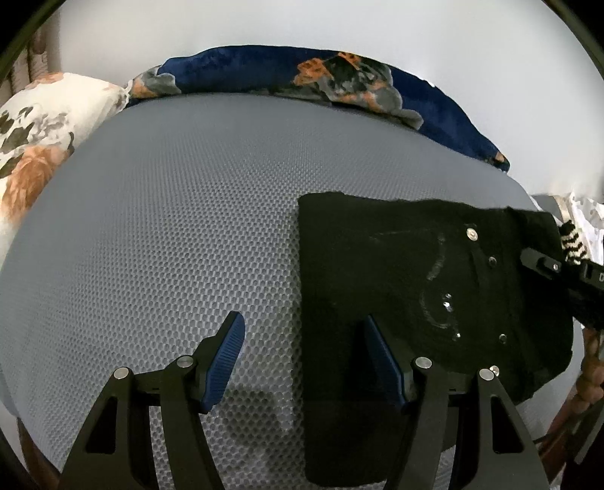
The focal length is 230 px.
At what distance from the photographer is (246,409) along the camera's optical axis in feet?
0.411

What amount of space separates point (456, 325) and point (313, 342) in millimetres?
95

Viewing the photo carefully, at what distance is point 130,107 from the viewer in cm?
33.7

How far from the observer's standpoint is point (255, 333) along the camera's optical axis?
0.155 metres

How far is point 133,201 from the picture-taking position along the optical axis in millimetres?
200

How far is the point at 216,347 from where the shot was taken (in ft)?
0.279

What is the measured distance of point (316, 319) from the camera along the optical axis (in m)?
0.138

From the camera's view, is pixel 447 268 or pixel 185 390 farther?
pixel 447 268

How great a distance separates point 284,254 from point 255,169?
11.9 cm

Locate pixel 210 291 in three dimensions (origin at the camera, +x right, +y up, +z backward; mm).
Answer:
(-71, -29, -167)

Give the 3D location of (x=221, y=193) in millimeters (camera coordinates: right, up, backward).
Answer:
(-83, 63, -222)

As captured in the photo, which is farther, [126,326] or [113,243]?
[113,243]

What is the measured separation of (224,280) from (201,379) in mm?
111

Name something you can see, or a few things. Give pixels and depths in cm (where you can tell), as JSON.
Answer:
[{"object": "floral pillow", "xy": [34, 132]}, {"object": "blue blanket", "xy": [264, 68], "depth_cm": 33.3}]

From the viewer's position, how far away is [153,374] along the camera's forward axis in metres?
0.068

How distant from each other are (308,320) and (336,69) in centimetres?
45.1

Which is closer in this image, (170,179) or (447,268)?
(447,268)

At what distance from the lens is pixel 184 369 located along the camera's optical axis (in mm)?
70
